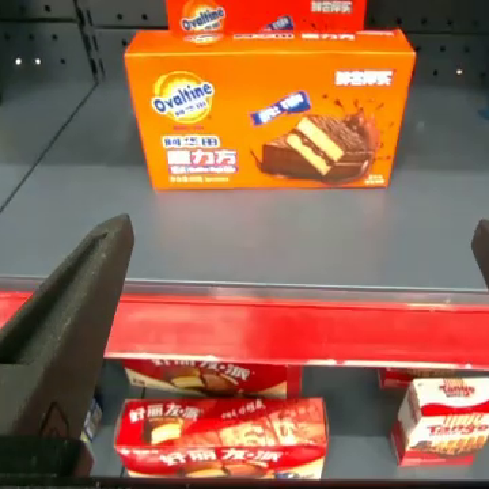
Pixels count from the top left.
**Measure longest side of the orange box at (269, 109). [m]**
Roughly 0.174 metres at its longest.

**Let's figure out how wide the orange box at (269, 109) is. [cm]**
It measures about 10.4 centimetres.

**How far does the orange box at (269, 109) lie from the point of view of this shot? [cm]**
About 28.9 centimetres.

